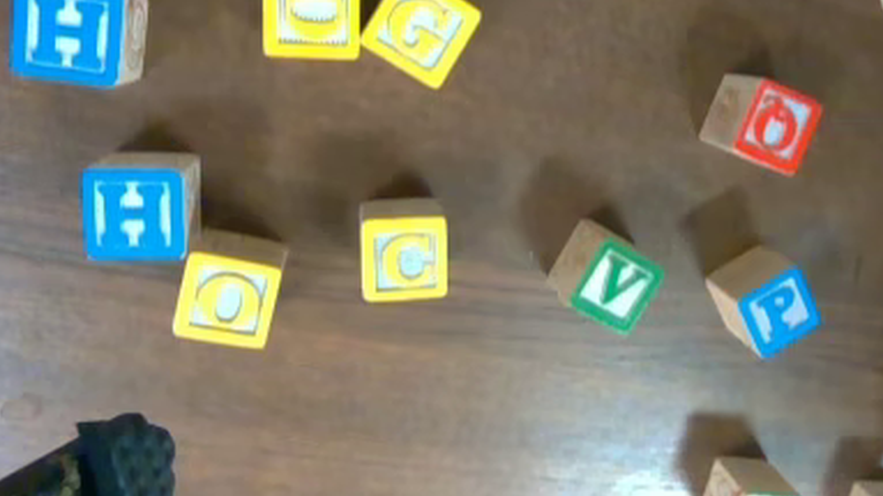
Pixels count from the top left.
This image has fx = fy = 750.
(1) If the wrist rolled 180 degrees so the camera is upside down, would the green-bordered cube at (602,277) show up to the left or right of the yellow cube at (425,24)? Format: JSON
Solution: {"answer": "left"}
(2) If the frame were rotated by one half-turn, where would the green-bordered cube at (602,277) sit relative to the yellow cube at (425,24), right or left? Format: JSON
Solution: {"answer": "left"}
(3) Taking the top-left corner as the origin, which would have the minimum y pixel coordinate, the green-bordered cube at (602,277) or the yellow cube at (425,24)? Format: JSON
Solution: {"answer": "the yellow cube"}
